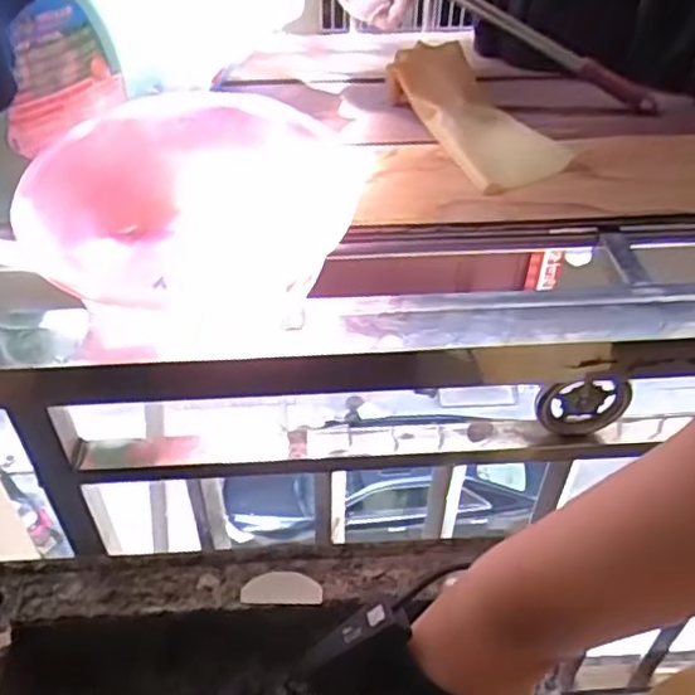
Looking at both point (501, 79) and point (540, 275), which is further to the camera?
point (501, 79)

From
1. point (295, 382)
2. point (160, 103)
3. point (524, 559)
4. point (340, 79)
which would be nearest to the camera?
point (524, 559)

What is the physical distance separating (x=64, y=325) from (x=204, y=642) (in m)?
0.444

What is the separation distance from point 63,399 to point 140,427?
0.466 metres

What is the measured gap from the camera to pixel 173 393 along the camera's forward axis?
0.646 m

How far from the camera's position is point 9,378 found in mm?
618

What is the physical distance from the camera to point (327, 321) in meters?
0.658

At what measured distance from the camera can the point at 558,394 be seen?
0.712 metres

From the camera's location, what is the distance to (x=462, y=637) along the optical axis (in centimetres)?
43.1

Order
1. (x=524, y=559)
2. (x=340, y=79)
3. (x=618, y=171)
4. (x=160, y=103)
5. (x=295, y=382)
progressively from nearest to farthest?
(x=524, y=559) → (x=295, y=382) → (x=160, y=103) → (x=618, y=171) → (x=340, y=79)

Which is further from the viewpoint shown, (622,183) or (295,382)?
(622,183)

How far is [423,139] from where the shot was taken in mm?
884

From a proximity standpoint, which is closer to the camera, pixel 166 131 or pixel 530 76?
pixel 166 131

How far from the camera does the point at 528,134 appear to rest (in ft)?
2.912

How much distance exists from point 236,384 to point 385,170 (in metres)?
0.333

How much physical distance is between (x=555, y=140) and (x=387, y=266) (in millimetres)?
298

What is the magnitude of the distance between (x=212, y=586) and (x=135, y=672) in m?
0.194

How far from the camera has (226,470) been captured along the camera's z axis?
733mm

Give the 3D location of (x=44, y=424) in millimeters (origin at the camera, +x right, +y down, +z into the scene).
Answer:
(-274, 70, 667)

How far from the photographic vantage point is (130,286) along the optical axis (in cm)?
68.8

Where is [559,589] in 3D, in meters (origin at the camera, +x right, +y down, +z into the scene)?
(0.113, 0.129, 0.393)

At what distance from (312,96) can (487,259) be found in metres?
0.338

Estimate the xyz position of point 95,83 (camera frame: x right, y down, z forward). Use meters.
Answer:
(-0.253, -0.264, 0.738)
